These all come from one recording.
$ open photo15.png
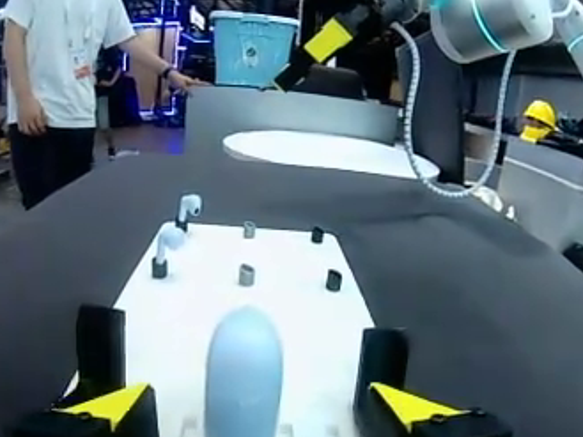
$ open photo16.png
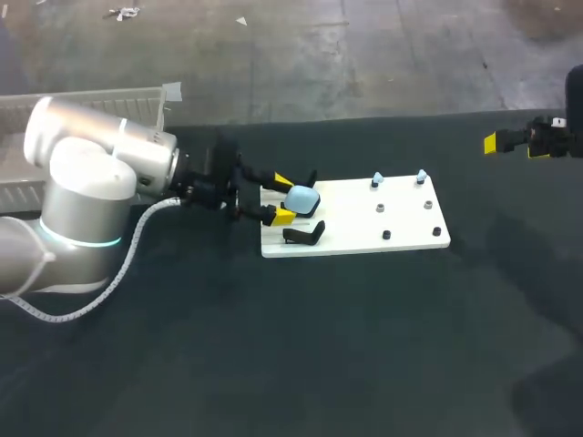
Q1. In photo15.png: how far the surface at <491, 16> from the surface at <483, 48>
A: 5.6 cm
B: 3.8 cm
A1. A

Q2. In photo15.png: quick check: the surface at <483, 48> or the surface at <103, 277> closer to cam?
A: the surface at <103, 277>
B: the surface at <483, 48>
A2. A

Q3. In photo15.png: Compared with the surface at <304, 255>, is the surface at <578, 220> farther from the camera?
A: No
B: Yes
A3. B

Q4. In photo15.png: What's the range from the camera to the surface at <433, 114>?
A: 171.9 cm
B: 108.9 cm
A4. B

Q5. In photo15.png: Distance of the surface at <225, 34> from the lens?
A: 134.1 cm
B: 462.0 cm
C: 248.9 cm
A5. A

